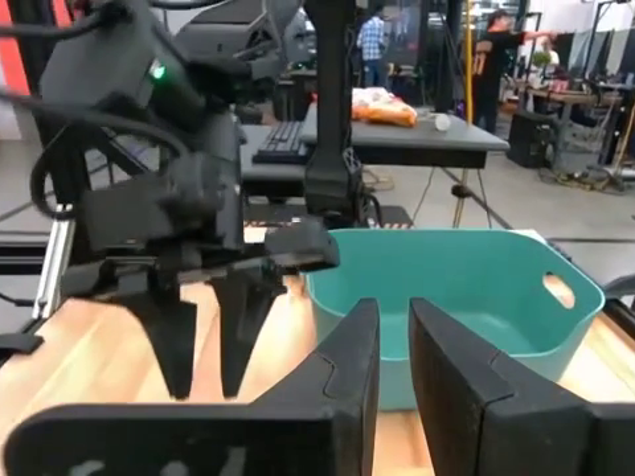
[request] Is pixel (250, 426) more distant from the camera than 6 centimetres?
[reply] no
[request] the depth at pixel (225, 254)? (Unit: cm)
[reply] 26.8 centimetres
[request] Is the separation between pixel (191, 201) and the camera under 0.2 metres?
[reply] no
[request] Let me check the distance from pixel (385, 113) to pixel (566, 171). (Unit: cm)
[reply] 377.9 centimetres
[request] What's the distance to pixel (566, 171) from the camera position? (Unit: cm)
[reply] 398.0 centimetres
